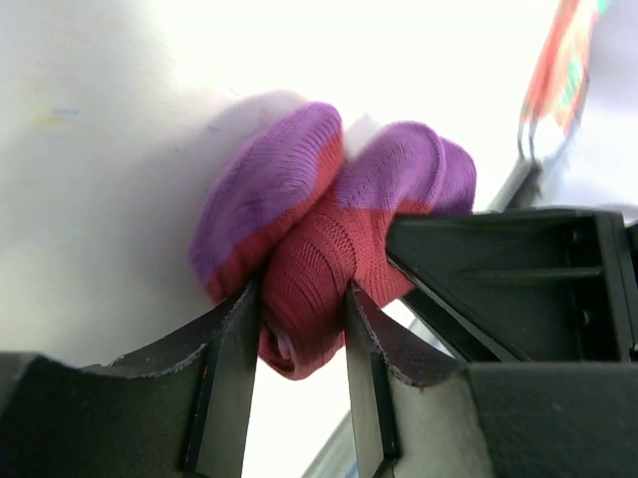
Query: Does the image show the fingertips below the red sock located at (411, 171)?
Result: Yes
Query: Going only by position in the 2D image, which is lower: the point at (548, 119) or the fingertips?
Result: The fingertips
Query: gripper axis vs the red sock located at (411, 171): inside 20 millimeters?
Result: No
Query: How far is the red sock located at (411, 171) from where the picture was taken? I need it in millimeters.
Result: Roughly 143 millimeters
